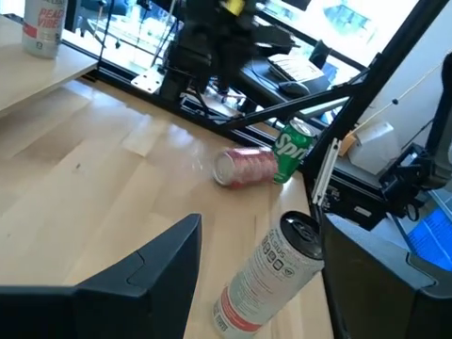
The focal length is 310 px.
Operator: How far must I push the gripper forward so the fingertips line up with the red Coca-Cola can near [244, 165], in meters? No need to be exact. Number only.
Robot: 0.40
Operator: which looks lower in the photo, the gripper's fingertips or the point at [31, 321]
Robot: the point at [31, 321]
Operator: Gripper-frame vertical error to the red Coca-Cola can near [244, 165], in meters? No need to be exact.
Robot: down: 0.11
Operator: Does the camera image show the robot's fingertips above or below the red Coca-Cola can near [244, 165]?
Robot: below
